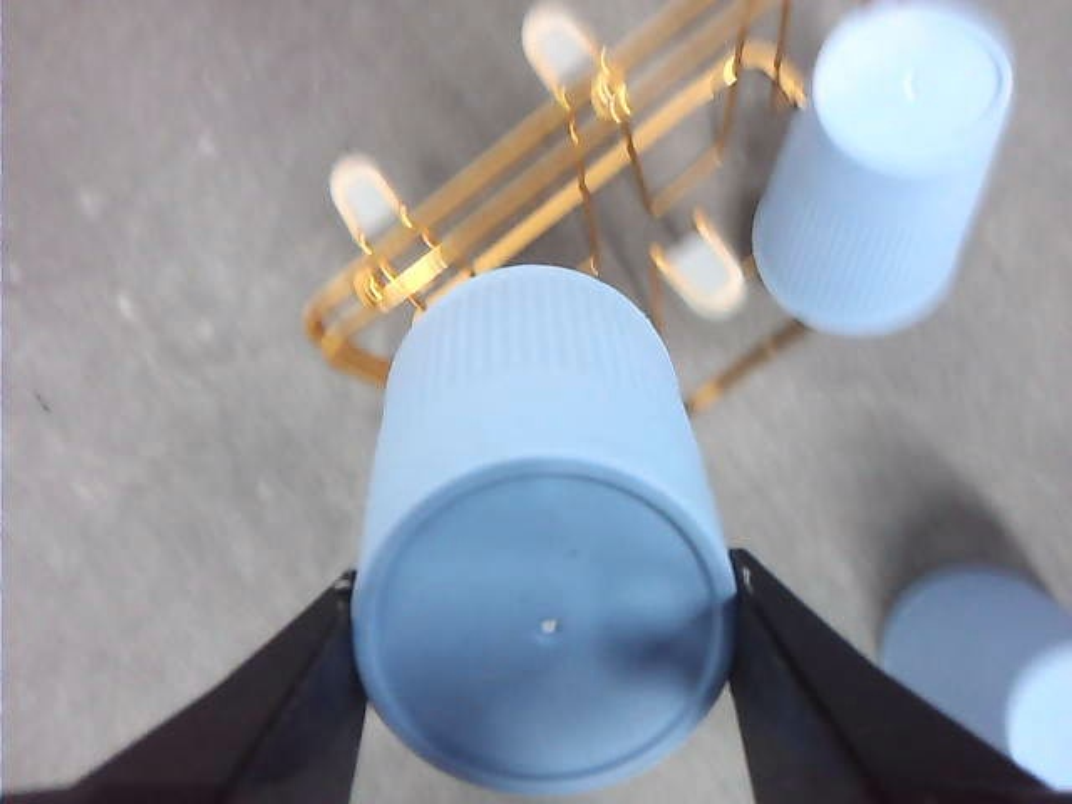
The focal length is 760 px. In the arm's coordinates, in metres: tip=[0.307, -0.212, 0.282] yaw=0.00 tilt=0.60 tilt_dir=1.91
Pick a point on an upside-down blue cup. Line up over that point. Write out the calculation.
Upside-down blue cup: pixel (546, 536)
Where the gripper would land: (554, 585)
Error right in the picture ≈ 0.004 m
Error up in the picture ≈ 0.007 m
Picture right, in the arm's axes = (cos(yaw), sin(yaw)) = (cos(0.00), sin(0.00)) = (1.000, 0.000)
Picture up, in the arm's axes = (-sin(yaw), cos(yaw)) = (0.000, 1.000)
Move = error right × picture right + error up × picture up = 0.004 × (1.000, 0.000) + 0.007 × (0.000, 1.000) = (0.004, 0.007) m
Target = tip + move = (0.307, -0.212) + (0.004, 0.007) = (0.311, -0.205) m
Distance to move = √(0.004² + 0.007²) = 0.008 m
Lined up before the move (within 0.02 m)? 0.008 < 0.02, so yes
